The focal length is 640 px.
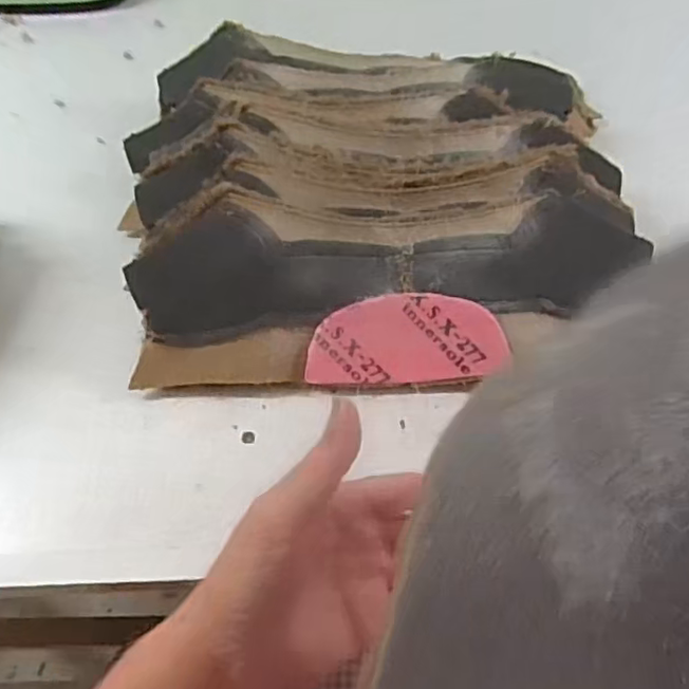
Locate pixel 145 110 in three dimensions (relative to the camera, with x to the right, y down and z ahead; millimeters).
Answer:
(-194, -228, 627)

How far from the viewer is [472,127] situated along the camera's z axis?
0.50 meters

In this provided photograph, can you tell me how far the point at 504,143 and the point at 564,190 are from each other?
0.06 m

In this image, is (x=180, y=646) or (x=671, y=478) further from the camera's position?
(x=180, y=646)

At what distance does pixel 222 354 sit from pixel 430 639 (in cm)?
27.2

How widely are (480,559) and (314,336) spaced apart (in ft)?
0.83

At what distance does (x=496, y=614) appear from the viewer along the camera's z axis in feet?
0.62

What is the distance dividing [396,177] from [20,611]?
955 mm

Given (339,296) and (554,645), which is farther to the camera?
(339,296)

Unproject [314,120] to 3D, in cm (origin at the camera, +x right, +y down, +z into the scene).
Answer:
(-2.3, -16.7, 48.2)

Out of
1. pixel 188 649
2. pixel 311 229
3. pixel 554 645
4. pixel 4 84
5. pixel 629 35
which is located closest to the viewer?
pixel 554 645

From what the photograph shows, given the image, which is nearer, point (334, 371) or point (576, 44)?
point (334, 371)

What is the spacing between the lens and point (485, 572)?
0.628 feet

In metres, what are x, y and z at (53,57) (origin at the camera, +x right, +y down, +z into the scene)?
(-0.306, -0.302, 0.677)

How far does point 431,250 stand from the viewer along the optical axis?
0.44 meters

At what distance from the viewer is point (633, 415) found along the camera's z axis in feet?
0.68

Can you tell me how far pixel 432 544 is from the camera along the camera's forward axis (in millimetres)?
195

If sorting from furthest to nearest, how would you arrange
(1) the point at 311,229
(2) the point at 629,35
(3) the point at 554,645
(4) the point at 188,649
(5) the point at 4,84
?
(2) the point at 629,35
(5) the point at 4,84
(1) the point at 311,229
(4) the point at 188,649
(3) the point at 554,645

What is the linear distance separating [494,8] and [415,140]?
0.53m

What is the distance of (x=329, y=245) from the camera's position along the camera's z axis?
1.400 ft

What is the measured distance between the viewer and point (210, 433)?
1.369ft

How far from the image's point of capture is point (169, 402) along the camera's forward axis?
42.9 centimetres

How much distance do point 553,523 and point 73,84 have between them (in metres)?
0.65
